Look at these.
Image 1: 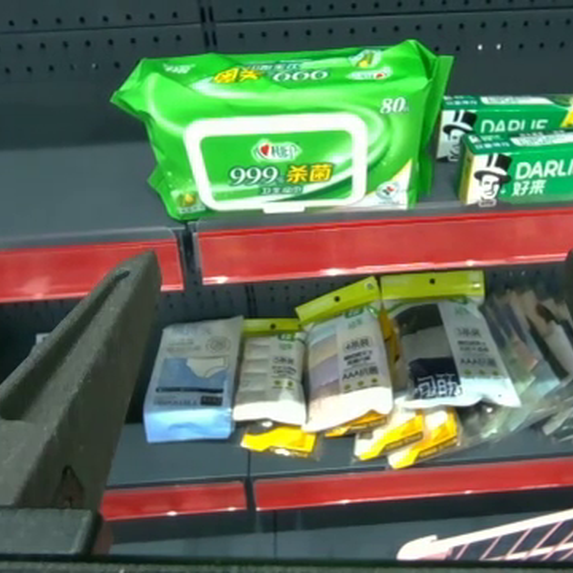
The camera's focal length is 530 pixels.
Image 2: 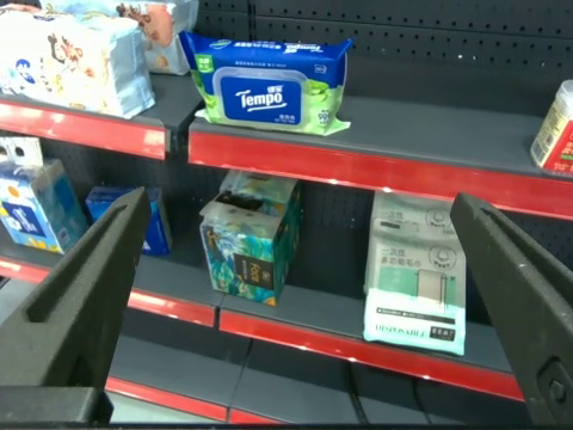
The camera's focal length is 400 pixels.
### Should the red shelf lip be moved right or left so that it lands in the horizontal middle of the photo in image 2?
left

